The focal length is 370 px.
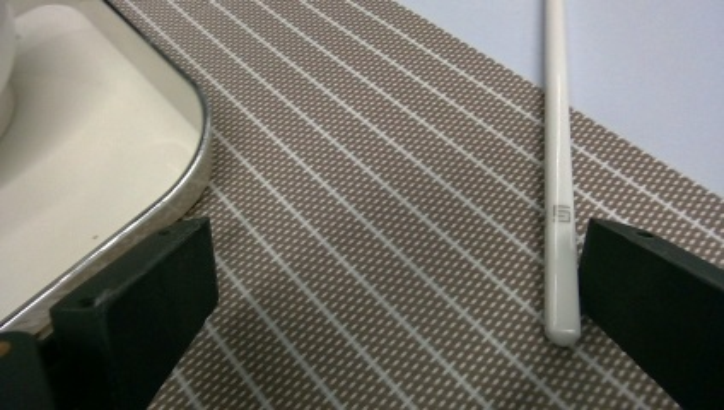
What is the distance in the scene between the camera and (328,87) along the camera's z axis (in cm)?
13.3

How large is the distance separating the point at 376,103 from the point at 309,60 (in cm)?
3.3

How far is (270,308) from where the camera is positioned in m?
0.102

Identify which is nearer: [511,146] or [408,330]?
[408,330]

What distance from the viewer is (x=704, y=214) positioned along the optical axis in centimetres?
10.4

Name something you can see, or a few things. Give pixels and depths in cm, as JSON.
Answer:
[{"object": "striped placemat", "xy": [359, 197], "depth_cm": 11.4}, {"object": "lone white chopstick", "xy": [560, 171], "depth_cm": 11.0}]

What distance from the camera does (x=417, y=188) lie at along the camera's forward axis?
0.114 m

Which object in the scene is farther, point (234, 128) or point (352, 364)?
point (234, 128)

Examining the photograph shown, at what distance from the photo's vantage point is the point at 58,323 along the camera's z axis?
0.052 meters

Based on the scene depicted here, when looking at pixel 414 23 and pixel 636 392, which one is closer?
pixel 636 392

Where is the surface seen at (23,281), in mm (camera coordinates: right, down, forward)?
(-100, 22, 108)

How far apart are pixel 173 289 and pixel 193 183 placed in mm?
44

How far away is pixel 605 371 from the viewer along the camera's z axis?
0.089m

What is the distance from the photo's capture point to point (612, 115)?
0.396ft

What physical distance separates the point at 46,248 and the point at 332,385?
9.6cm

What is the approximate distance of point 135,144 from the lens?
0.415ft

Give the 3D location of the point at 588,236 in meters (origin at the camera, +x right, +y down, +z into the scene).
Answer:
(0.050, 0.007, 0.082)

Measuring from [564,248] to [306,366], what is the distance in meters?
0.074
